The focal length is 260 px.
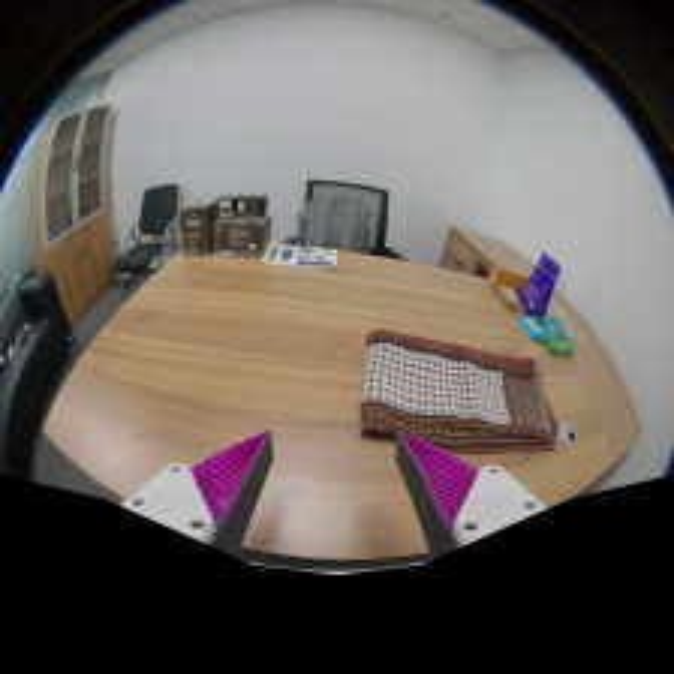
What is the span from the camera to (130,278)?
1747 millimetres

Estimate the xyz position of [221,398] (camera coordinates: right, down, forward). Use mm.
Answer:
(-156, 84, 323)

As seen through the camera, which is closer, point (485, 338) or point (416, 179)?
point (485, 338)

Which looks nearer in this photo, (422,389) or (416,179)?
(422,389)

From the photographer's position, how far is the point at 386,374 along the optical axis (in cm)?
36.5

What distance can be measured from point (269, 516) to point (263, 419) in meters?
0.125

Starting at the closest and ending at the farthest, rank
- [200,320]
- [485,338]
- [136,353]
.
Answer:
[136,353], [200,320], [485,338]

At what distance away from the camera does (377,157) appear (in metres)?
1.391

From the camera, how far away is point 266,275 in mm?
587

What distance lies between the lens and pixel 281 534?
8.08 inches

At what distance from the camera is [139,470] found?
0.213m

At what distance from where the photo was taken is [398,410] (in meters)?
0.322

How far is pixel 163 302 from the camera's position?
0.463 meters

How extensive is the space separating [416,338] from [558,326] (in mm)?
545

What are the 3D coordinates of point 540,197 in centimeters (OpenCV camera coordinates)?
(119.5, -81.9, 101.2)

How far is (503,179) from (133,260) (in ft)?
8.652

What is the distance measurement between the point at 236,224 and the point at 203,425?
20.06 inches

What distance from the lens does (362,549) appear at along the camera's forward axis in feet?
0.659

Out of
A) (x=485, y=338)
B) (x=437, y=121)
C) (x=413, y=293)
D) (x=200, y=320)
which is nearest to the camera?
(x=200, y=320)

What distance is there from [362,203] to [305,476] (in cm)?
116.0

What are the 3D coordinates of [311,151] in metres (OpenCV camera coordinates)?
(-0.165, -1.169, 1.368)

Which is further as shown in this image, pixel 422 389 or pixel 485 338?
pixel 485 338

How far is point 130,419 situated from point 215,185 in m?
1.768
